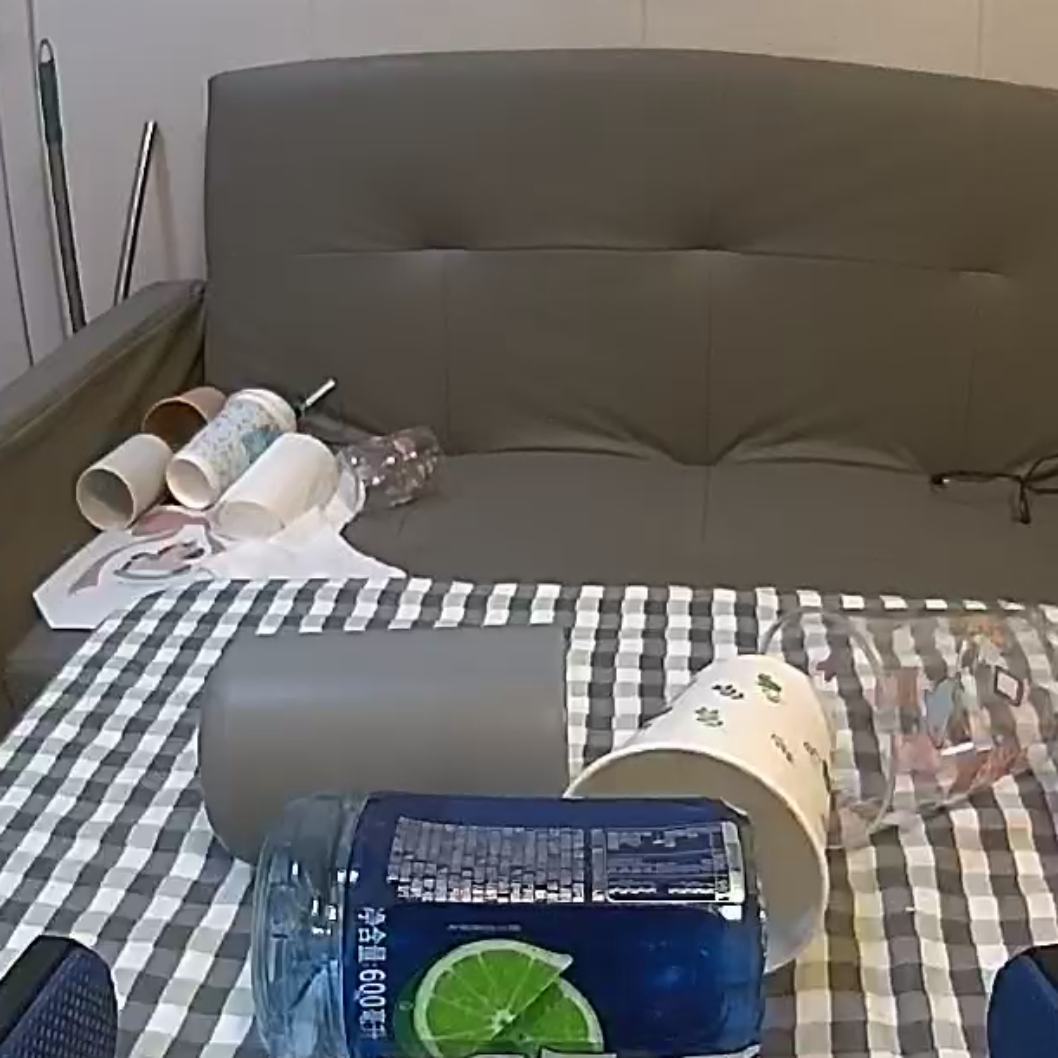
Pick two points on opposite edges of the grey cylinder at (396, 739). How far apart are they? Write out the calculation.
True size ≈ 10.0 cm
Edge pixels: (198, 747), (566, 734)
Size in the image = sqrt((566 - 198)^2 + (747 - 734)^2) = 368 px
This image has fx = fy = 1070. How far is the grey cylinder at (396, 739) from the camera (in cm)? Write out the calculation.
Depth = focal length * true size / size in the image = 1070 * 10.0 / 368 = 29.1 cm
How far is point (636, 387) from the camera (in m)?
1.128
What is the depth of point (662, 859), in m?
0.222
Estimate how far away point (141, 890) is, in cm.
30.1
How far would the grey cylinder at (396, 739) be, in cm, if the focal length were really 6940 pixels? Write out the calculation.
Depth = focal length * true size / size in the image = 6940 * 10.0 / 368 = 188.6 cm
